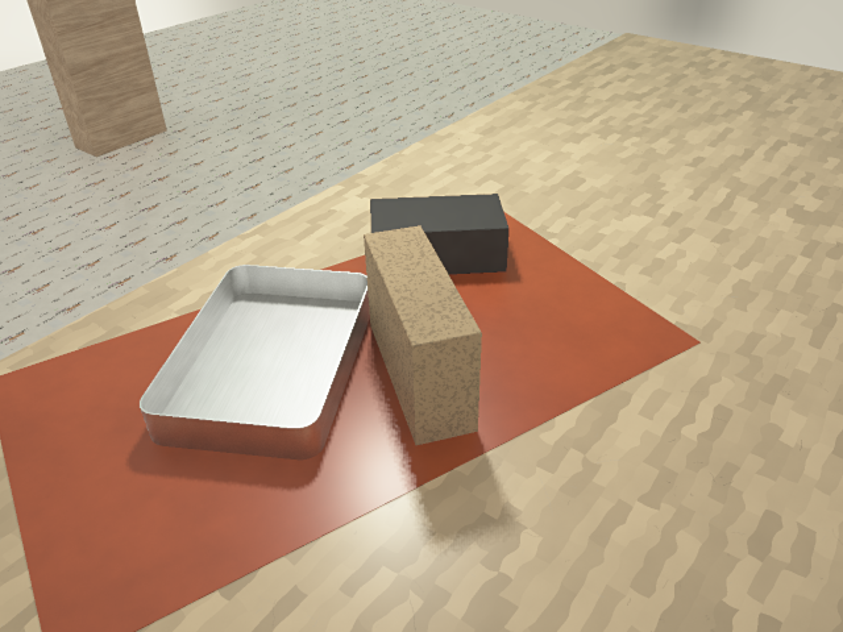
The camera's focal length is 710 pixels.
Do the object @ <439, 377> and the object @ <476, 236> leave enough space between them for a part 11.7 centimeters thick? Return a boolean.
false
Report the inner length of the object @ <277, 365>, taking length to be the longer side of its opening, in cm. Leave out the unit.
24.4
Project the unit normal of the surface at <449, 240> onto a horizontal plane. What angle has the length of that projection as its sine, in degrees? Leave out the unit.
90
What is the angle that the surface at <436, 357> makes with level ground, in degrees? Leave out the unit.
90
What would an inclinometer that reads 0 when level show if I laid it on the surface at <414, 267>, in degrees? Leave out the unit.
0
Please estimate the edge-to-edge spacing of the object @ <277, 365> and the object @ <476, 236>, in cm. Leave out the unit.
5.1
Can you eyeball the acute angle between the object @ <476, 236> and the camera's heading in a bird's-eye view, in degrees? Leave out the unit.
87
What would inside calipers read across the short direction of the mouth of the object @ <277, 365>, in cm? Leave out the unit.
16.5
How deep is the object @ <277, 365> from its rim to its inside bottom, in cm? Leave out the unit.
3.9
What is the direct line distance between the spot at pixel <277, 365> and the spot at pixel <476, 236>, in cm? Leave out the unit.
28.2
